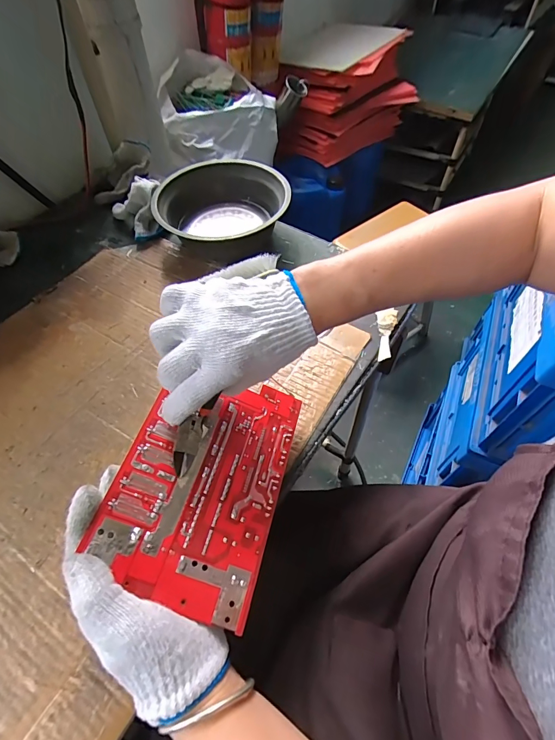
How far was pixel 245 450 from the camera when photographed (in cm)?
33.2

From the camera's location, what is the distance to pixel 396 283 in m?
0.293

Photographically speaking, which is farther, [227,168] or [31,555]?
[227,168]

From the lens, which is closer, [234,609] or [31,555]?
[234,609]

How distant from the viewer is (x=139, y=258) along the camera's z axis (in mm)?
543

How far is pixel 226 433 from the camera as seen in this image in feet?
1.090

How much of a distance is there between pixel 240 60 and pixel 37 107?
0.717 m

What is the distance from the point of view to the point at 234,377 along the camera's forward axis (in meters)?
0.269

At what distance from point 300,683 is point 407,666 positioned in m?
0.102

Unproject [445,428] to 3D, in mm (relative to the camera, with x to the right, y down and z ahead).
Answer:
(372, 129, 825)

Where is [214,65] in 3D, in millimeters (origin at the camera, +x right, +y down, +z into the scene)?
(-170, -825, 1012)

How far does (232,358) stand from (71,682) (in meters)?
0.268

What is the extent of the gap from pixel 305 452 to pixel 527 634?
0.217 m

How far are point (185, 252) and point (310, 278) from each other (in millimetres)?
320

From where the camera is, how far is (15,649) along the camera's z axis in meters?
0.285

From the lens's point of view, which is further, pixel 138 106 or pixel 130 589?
pixel 138 106

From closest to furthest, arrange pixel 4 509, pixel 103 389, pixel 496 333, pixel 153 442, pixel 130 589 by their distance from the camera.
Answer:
pixel 130 589
pixel 153 442
pixel 4 509
pixel 103 389
pixel 496 333

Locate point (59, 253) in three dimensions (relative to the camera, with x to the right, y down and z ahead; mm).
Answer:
(-326, -175, 559)

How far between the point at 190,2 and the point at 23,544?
118.9cm

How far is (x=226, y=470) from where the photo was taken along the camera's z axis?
1.040 feet

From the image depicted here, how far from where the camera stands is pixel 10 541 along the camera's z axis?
1.083 feet

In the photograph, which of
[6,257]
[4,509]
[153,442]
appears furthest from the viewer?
[6,257]

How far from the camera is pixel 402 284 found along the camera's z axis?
295 mm
